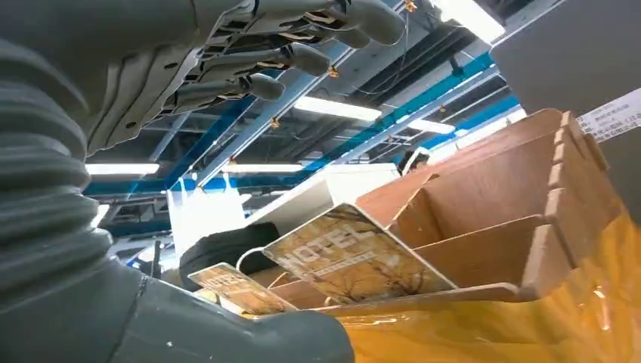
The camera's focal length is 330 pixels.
| the card @ (351, 258) distance from lens (cm) | 10.8 |
| point (450, 198) depth (cm) | 23.2 |
| est. distance point (360, 312) to the card @ (351, 258) (cm) | 2.6 |
